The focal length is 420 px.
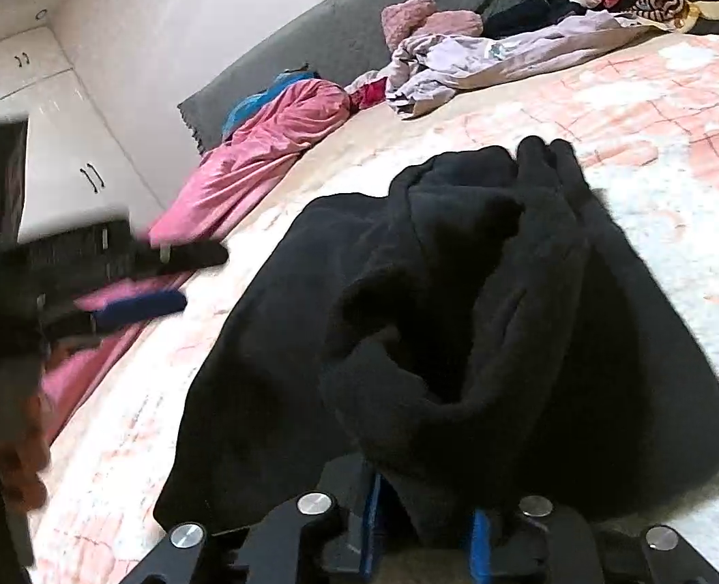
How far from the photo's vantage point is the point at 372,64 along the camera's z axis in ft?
5.877

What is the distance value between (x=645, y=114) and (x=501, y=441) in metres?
0.345

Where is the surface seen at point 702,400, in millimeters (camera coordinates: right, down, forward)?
(92, 29, 83)

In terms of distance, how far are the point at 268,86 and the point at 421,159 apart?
1862 millimetres

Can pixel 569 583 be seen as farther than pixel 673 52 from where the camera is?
No

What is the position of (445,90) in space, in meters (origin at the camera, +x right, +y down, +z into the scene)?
(0.169, -0.435, 0.810)

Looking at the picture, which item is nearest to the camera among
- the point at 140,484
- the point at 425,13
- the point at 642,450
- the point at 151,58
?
the point at 642,450

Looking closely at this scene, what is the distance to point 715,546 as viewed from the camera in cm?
6.3

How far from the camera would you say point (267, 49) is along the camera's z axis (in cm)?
194.4

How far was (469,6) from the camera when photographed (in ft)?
5.027

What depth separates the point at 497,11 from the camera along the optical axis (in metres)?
1.497

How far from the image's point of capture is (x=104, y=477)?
1.033 feet

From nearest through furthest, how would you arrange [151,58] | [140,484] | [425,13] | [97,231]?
[97,231] < [140,484] < [425,13] < [151,58]

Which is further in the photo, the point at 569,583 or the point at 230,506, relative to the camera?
the point at 230,506

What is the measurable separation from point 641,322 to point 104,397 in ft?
2.154

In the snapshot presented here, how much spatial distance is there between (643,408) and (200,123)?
2575mm

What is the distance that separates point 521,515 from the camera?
0.229 feet

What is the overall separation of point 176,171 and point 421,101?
234.9cm

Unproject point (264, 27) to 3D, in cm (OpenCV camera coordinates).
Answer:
(-59.2, -148.2, 198.2)

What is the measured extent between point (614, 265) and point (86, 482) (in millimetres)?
476

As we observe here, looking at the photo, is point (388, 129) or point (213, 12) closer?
point (388, 129)

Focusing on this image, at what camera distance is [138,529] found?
22.1 cm

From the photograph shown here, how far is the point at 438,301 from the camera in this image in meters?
0.121
